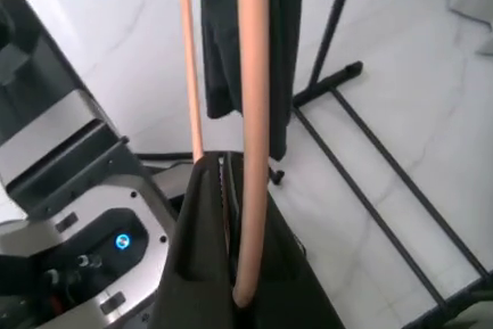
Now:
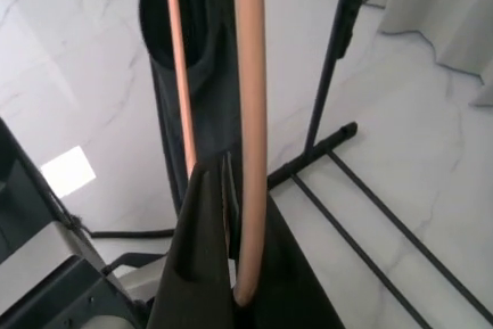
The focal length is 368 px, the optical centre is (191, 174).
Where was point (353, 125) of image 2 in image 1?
[358, 64]
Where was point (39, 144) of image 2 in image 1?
hidden
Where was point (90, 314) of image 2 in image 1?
[108, 173]
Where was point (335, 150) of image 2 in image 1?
[338, 88]
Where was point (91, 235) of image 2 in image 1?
hidden
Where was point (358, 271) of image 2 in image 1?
[348, 202]
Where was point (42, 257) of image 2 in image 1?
[66, 120]
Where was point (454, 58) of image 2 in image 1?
[467, 5]
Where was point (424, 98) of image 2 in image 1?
[432, 43]
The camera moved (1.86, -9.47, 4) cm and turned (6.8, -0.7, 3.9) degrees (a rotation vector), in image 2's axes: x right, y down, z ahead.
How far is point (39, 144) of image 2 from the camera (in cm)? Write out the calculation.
Same point in image 1: hidden, so can't triangulate
Depth by eye ~ 133.2 cm
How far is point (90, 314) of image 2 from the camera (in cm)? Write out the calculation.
Same point in image 1: (108, 173)
Lens distortion: small
With the camera's turn undone = (108, 173) rotated by (-6.8, 0.7, -3.9) degrees = (114, 222)
Shift in y = 222 - 314 = -92 px
Pixels from centre = 222 - 174 = 48 px
Depth = (focal length * move down - pixels from centre * move ahead) / shift = (368 * (-9.47) - 48 * 4) / (-92) = (-3484.96 - 192) / (-92) = -3676.96 / (-92) = 40.0 cm
